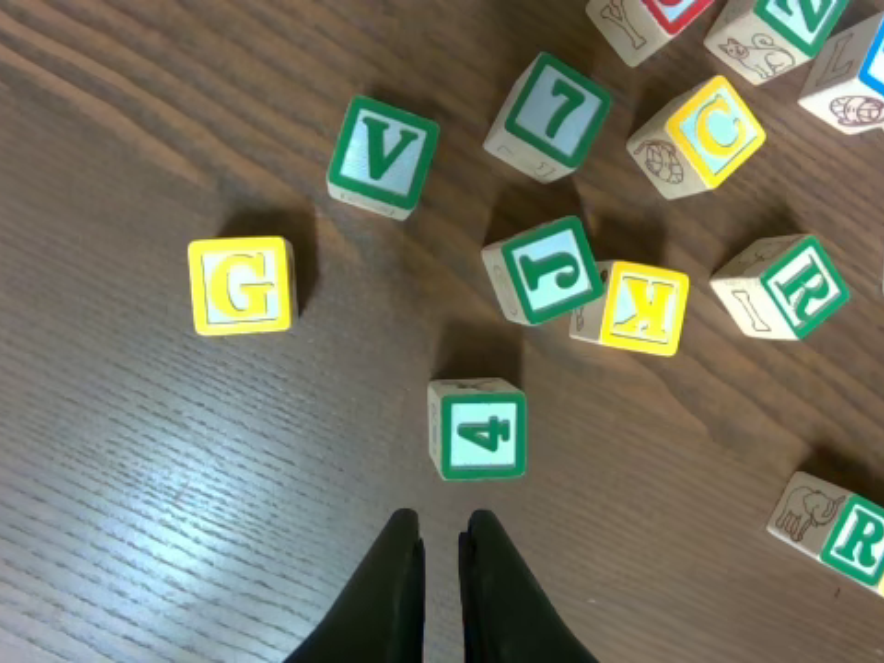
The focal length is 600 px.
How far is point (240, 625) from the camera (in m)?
0.230
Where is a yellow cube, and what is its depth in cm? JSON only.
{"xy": [630, 321], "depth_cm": 21.1}
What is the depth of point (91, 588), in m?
0.220
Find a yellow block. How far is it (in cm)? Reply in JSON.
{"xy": [242, 288], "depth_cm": 19.0}
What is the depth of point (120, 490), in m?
0.219
